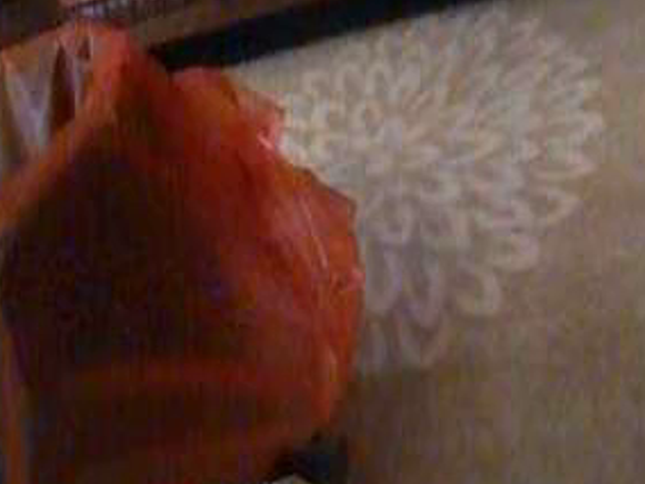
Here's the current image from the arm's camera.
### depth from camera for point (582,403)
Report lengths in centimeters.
Approximately 47.7 centimeters.

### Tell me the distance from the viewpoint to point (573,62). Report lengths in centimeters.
Approximately 72.3 centimeters.

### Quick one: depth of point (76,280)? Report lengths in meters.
Approximately 0.358 meters.

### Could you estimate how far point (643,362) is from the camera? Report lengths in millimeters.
Approximately 473 millimeters.

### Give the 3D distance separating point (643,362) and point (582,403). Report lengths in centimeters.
Approximately 4.8 centimeters.

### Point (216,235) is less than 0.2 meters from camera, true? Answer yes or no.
No.

